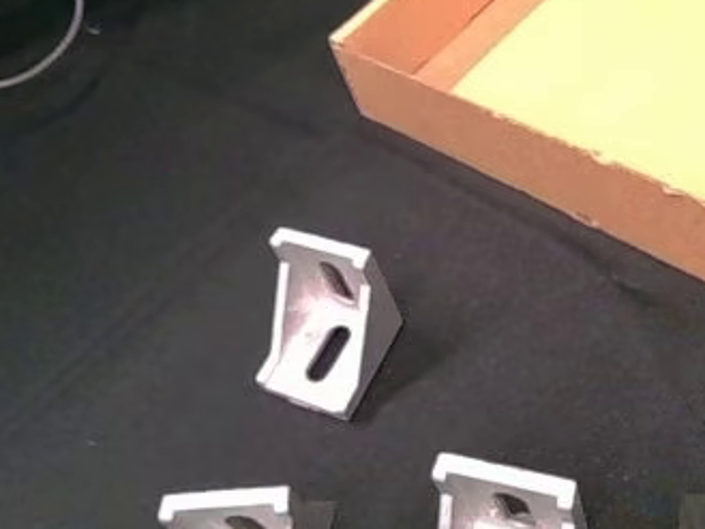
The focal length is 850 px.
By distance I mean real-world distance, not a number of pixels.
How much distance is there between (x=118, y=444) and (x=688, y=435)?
184 mm

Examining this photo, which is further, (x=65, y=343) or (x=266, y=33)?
(x=266, y=33)

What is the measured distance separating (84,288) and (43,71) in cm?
16.0

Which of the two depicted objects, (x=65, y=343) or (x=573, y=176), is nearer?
(x=573, y=176)

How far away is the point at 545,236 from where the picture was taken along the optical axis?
291 mm

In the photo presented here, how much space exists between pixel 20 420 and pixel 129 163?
12.4 cm

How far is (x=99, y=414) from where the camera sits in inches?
11.97

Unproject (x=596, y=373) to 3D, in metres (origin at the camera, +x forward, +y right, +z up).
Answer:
(0.254, 0.075, -0.034)

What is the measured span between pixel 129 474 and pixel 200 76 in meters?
0.202

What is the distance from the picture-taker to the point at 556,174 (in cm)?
28.1

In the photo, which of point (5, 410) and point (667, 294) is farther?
point (5, 410)

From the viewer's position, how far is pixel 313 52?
0.397 meters

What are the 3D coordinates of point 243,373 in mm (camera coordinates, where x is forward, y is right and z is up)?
(296, -37, -37)

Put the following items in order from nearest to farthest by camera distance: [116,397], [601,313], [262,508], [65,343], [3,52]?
[262,508], [601,313], [116,397], [65,343], [3,52]

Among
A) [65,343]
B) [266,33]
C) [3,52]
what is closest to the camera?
[65,343]

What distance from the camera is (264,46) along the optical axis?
0.411m

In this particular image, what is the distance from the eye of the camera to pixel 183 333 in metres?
0.315

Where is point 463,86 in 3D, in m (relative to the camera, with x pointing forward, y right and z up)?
(0.350, 0.047, 0.075)

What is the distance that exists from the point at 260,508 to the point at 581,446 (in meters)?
0.093

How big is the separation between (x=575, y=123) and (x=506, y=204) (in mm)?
46

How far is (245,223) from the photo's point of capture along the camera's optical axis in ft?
1.114

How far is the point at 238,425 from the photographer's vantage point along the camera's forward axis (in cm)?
28.4

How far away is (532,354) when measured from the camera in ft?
0.871
